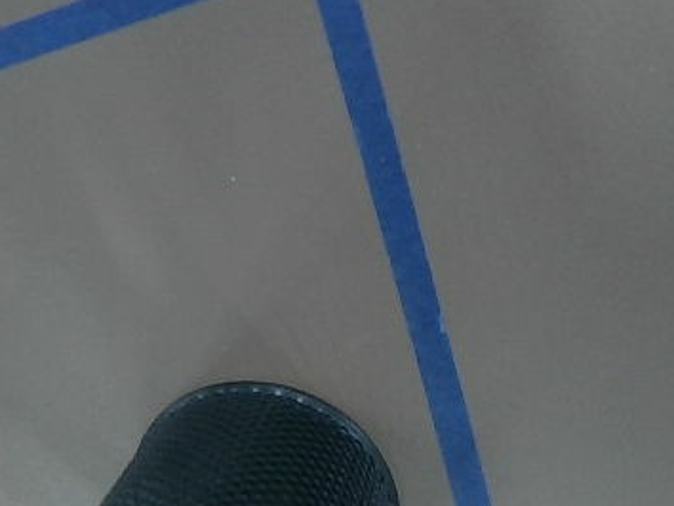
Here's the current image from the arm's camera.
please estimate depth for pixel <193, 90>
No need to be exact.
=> ~23 cm
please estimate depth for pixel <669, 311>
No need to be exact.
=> ~23 cm
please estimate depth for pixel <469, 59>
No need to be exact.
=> ~22 cm
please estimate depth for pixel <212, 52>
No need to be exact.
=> ~22 cm
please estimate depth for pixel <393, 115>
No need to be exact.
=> ~22 cm
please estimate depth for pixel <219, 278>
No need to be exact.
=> ~24 cm
